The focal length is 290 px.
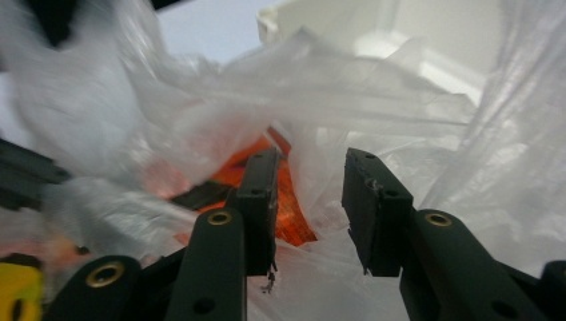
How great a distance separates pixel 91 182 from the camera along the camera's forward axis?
14.8cm

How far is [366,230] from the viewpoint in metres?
0.082

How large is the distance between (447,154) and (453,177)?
0.021 metres

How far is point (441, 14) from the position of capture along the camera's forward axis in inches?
11.81

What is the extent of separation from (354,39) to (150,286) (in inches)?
13.75

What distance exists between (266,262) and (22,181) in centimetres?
11.4

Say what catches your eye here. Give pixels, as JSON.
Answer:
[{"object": "orange packet", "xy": [283, 201]}]

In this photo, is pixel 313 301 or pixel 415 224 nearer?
pixel 415 224

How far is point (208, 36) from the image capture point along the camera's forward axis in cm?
37.9

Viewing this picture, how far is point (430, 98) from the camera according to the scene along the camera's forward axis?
0.280 meters

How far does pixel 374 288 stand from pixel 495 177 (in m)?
0.137

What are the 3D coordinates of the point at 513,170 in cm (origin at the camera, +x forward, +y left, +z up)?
(23.0, -18.4, -0.8)

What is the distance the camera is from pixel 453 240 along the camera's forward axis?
6.2 centimetres

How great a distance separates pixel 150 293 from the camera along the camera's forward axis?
0.061 metres

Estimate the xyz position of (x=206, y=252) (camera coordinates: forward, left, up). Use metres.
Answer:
(0.060, 0.016, -0.019)

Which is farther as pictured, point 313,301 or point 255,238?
point 313,301

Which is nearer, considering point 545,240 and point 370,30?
point 545,240

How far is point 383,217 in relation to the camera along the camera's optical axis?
74mm
